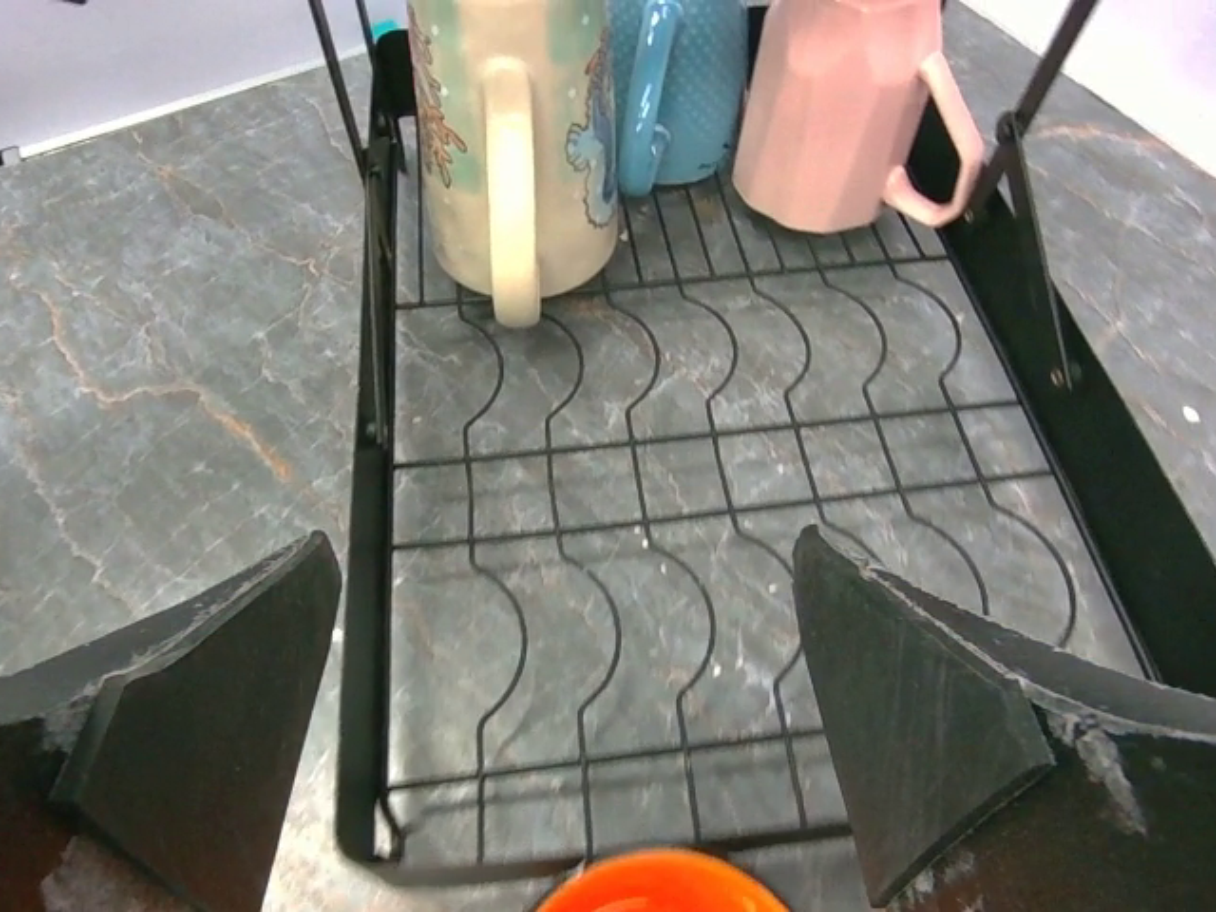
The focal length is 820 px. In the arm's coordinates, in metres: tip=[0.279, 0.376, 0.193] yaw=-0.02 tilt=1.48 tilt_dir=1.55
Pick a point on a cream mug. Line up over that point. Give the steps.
Cream mug: pixel (512, 56)
Where the gripper would land: (561, 778)
Error right in the image ≈ -0.020 m
Error up in the image ≈ 0.213 m
Image right, in the arm's axes = (cos(yaw), sin(yaw)) = (cos(-0.02), sin(-0.02)) = (1.000, -0.020)
Image up, in the arm's axes = (-sin(yaw), cos(yaw)) = (0.020, 1.000)
Move = error right * image right + error up * image up = -0.020 * (1.000, -0.020) + 0.213 * (0.020, 1.000) = (-0.016, 0.213) m
Goal = tip + move = (0.279, 0.376) + (-0.016, 0.213) = (0.263, 0.589) m
Length of the move = sqrt((-0.016)^2 + 0.213^2) = 0.214 m
Lined up before the move (within 0.02 m)? 0.214 >= 0.02, so no
